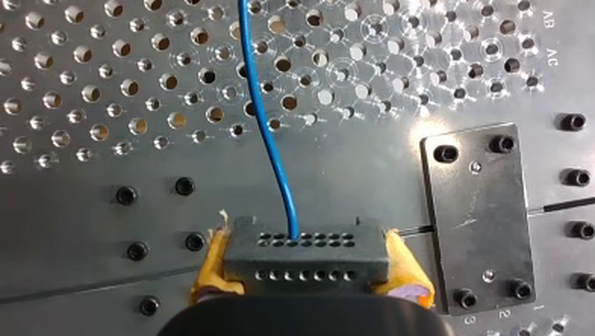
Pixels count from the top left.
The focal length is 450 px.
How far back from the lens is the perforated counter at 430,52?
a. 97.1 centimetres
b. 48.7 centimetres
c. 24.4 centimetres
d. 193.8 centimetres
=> c
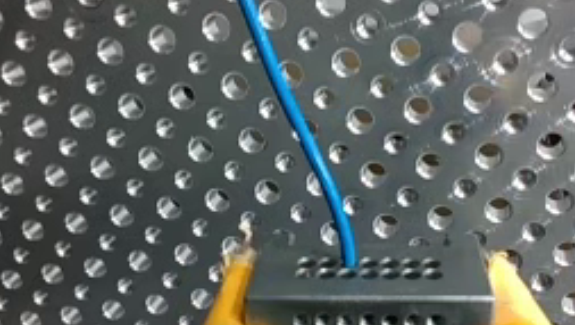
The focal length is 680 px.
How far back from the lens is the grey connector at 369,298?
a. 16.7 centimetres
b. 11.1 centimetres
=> b
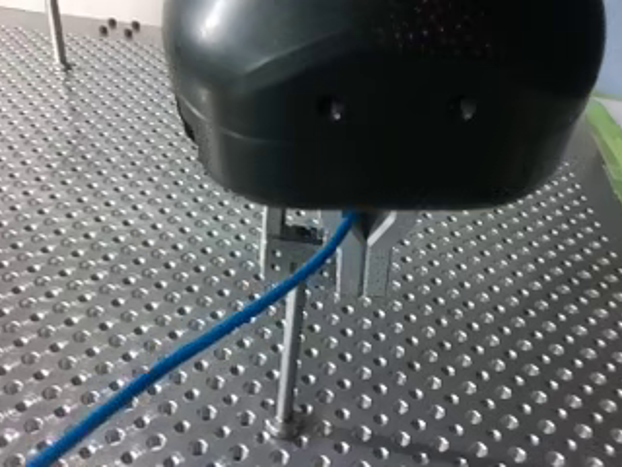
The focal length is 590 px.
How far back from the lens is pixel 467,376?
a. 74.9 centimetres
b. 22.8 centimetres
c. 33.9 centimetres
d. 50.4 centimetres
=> c
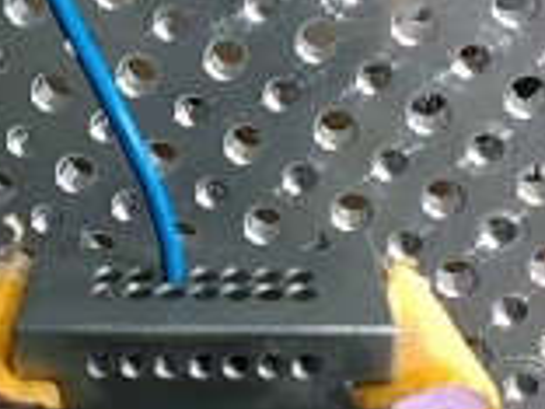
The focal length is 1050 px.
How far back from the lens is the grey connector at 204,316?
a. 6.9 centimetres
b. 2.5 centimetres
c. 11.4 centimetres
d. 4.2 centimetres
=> c
